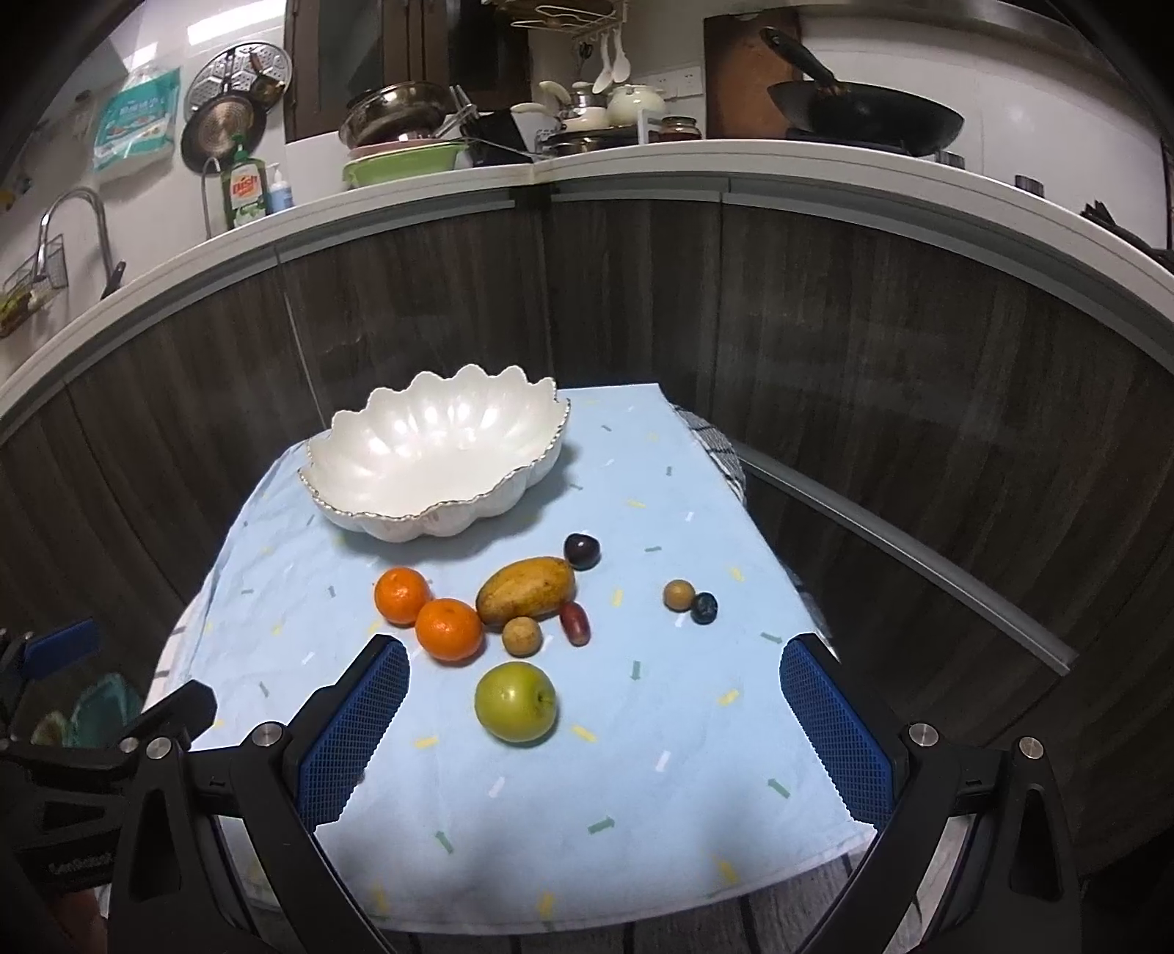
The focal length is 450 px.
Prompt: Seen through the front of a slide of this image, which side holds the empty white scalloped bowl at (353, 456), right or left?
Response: left

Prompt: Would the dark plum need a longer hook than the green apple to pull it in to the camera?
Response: yes

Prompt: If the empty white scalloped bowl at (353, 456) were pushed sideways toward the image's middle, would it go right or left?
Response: right

